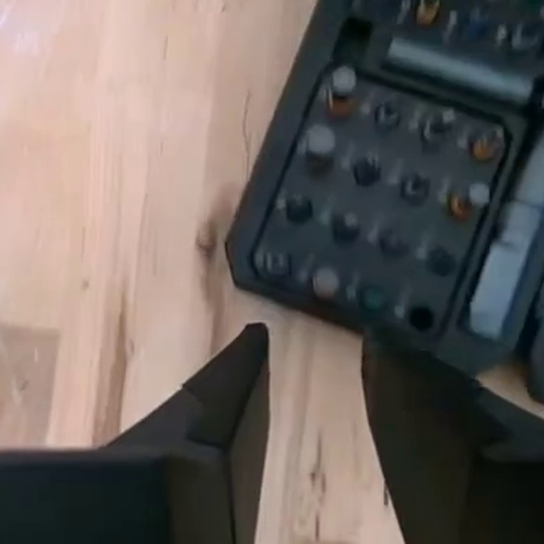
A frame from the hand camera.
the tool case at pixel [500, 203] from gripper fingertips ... 8 cm
